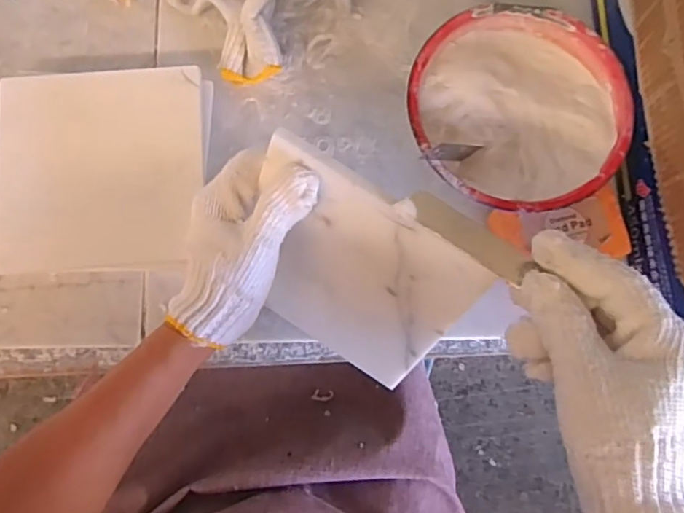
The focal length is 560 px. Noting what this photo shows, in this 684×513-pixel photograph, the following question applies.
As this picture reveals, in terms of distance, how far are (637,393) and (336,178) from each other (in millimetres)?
188

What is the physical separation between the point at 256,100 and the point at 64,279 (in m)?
0.21

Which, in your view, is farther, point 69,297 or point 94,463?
point 69,297

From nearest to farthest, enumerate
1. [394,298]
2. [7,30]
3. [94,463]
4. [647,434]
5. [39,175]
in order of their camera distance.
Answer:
[647,434]
[94,463]
[394,298]
[39,175]
[7,30]

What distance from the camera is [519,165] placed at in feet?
1.47

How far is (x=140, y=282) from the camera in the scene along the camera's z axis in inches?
17.30

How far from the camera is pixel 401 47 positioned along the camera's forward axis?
49.0 cm

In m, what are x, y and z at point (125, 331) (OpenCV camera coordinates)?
(-0.169, 0.058, 0.437)

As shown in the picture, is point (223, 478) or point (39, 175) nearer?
point (39, 175)

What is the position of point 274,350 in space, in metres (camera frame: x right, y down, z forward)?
(-0.054, 0.075, 0.449)

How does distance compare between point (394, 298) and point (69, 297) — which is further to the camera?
point (69, 297)

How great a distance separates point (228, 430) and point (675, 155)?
0.44 m

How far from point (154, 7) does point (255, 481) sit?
1.362ft

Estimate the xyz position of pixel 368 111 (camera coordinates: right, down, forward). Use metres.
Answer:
(0.023, -0.123, 0.480)

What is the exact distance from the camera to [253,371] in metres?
0.57

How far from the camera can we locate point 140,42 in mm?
484

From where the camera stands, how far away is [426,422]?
53.5 centimetres

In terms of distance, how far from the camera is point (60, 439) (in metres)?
0.31

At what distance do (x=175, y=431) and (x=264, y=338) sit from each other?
162 mm

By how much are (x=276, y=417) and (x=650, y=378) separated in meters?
0.36

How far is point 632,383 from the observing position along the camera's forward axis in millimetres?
267

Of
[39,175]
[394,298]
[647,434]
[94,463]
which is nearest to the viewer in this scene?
[647,434]

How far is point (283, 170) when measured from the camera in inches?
13.22
